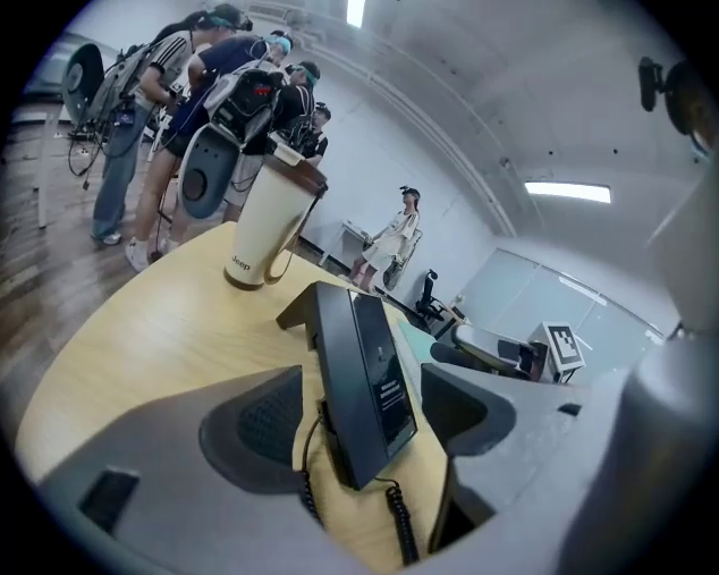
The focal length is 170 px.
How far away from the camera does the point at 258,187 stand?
0.539 ft

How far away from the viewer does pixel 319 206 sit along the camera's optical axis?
267.1cm

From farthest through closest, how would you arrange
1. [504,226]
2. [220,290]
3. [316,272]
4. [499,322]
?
[504,226] → [499,322] → [316,272] → [220,290]

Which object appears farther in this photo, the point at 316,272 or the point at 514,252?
the point at 514,252

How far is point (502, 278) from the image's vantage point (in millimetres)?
2651

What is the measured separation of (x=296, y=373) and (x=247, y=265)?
189mm

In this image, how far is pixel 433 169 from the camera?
2.59 metres

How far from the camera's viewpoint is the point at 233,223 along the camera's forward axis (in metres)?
0.34

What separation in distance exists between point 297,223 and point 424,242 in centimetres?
329.9

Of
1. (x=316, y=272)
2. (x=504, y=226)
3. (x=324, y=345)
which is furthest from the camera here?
(x=504, y=226)

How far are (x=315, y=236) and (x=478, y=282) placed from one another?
10.867 ft

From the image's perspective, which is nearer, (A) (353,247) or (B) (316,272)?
(B) (316,272)

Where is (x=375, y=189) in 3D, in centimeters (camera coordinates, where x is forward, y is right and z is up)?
(267.3, 27.8, 166.6)

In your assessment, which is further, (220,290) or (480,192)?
(480,192)

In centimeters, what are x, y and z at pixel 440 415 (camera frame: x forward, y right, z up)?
(6.5, 3.7, -6.0)

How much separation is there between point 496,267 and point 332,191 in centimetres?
343.1

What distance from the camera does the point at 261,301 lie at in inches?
9.27

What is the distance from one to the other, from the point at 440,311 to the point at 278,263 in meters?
3.42

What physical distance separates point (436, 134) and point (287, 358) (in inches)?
129.43

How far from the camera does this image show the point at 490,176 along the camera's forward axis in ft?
7.56

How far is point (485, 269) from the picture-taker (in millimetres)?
3094

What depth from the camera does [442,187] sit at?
273.0 centimetres

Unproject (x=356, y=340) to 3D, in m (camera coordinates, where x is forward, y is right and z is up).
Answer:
(0.170, -0.003, -0.054)
